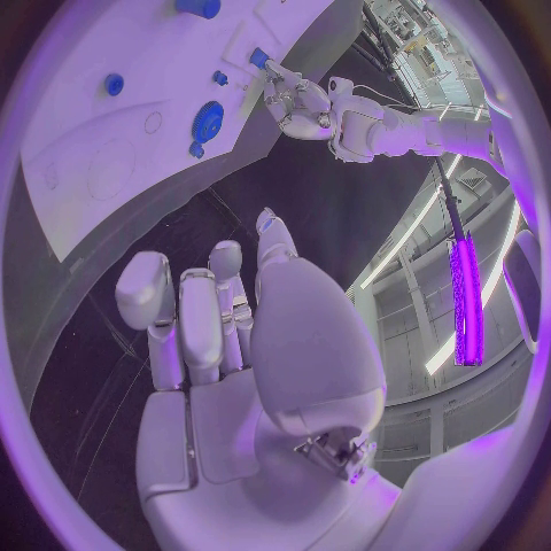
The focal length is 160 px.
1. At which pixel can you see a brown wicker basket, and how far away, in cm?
The camera can't see the brown wicker basket from here.
2. Give a pixel on a gear, and its distance along the optical axis in cm.
[210, 118], 17.3 centimeters
